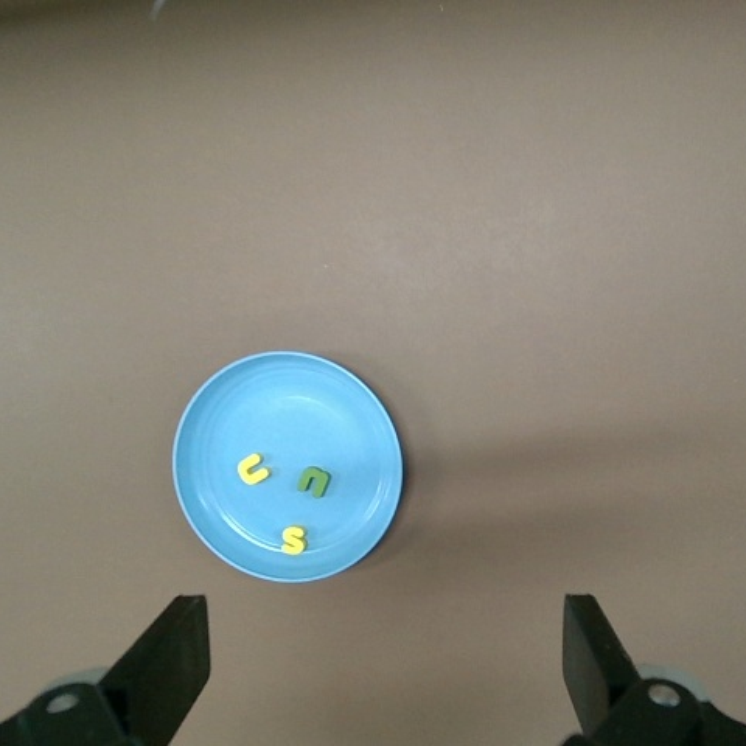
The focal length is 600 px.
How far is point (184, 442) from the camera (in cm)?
51.7
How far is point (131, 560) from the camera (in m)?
0.55
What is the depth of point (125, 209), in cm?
52.4
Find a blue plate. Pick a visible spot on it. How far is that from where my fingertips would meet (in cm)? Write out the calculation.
Where the fingertips would meet: at (388, 607), depth ≈ 16.4 cm
Blue plate: at (291, 407), depth ≈ 52.2 cm
Ahead = object depth − fingertip depth = 52.2 − 16.4 = 35.8 cm
Right of the fingertips ≈ -10.6 cm
Down from the fingertips ≈ -3.8 cm
Straight-line distance = √(ahead² + right² + down²) = √(35.8² + (-10.6)² + (-3.8)²) = 37.5 cm
